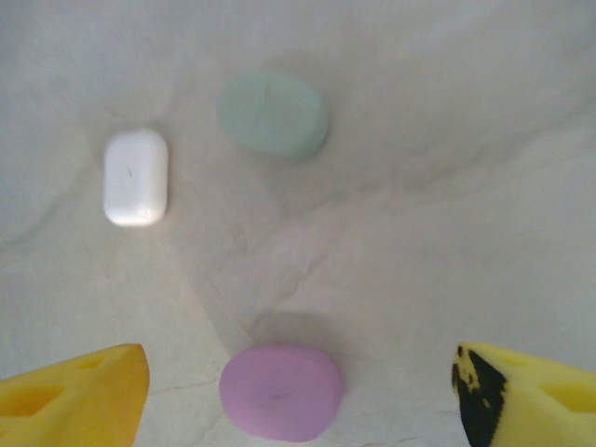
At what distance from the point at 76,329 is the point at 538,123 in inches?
11.87

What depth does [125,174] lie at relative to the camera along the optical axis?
8.71 inches

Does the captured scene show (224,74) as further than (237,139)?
Yes

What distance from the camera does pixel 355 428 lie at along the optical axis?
0.179m

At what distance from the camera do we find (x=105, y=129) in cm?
26.0

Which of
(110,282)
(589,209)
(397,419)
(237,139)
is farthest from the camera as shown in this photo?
(110,282)

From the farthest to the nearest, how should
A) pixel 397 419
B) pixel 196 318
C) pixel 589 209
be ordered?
pixel 196 318
pixel 397 419
pixel 589 209

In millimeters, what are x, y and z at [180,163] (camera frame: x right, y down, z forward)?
(-72, -39, 233)

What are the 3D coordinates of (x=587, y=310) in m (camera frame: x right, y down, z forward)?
(0.121, 0.035, 0.149)

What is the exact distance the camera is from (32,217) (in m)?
0.283

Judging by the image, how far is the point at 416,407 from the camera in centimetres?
17.0

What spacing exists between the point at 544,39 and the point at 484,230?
8.9 cm

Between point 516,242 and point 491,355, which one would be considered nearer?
point 491,355

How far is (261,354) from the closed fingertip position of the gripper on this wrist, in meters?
0.095

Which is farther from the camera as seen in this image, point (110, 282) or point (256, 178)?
point (110, 282)

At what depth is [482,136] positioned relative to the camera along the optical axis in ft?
0.554

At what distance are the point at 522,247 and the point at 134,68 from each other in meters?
0.262

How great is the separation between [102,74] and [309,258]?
20.8cm

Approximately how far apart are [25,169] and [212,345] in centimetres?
21.8

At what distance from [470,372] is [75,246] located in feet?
0.875

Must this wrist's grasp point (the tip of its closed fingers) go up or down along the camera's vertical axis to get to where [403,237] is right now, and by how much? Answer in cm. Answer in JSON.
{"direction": "up", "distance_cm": 2.9}

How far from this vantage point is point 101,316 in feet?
0.811

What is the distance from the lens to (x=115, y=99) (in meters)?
0.259

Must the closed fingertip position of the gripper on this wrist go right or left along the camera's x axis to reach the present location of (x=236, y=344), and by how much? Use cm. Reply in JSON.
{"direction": "left", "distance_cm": 3.4}

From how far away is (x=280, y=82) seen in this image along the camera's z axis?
190 mm

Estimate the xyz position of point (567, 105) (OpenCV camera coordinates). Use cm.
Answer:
(11.9, -5.2, 15.7)

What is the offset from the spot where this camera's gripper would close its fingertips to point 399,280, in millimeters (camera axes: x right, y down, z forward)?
(50, -8, 85)
